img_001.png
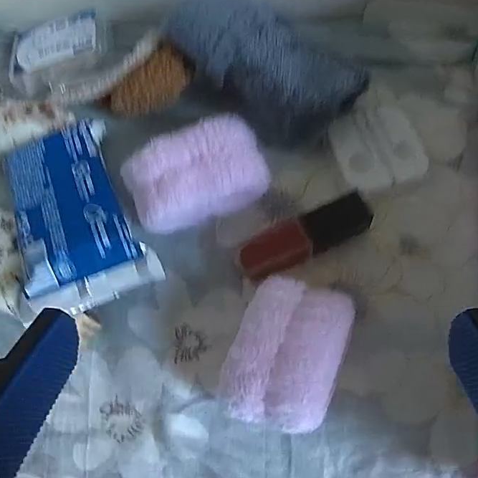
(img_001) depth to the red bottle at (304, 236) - 24 centimeters
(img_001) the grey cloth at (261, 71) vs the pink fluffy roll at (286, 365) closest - The pink fluffy roll
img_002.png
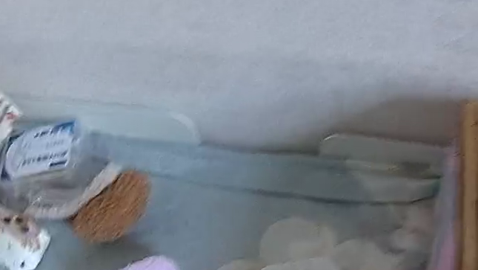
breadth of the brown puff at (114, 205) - 3 centimeters
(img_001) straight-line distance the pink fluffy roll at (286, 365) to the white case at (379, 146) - 15 centimeters
